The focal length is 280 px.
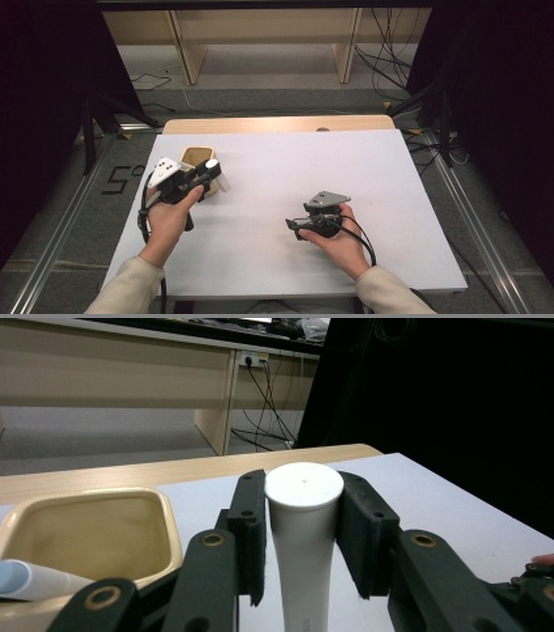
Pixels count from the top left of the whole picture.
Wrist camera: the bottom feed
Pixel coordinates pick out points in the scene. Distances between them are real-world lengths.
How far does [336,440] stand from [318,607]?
4.835 ft

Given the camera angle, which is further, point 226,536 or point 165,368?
point 165,368

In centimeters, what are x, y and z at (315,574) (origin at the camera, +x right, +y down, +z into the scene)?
(1.4, 3.6, 10.5)

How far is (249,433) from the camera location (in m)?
2.156

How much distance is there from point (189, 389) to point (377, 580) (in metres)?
1.668

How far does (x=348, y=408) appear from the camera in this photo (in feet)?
4.753

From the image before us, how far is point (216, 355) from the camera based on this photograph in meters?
1.534

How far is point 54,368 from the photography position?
1254mm

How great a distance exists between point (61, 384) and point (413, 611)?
1.667 metres

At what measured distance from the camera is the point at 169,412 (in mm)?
2430

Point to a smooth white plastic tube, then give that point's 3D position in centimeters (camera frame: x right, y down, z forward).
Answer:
(304, 534), at (0.9, 1.9, 9.3)

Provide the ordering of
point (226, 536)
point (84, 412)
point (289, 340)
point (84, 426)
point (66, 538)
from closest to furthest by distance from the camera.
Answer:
point (226, 536) < point (66, 538) < point (289, 340) < point (84, 426) < point (84, 412)

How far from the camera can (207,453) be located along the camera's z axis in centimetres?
195.4

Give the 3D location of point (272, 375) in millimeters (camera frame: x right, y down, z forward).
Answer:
(-26, -605, 1733)

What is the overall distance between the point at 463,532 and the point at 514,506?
0.738 metres

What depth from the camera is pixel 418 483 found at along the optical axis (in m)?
0.552

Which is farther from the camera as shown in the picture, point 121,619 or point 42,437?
point 42,437

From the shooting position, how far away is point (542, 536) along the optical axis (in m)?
0.467
